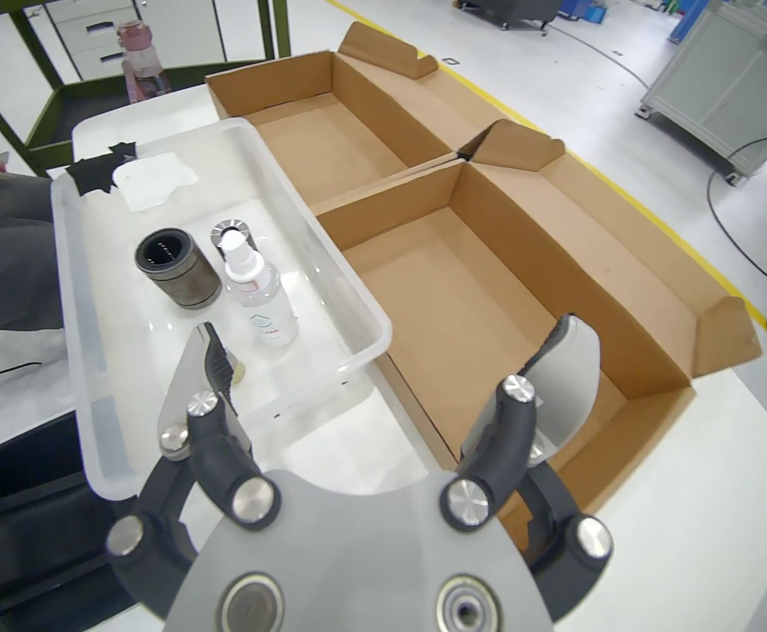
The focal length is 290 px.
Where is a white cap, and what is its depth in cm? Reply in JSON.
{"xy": [246, 266], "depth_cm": 18.4}
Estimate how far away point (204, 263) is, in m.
0.278
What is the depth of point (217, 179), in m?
0.335
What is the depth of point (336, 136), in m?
0.451
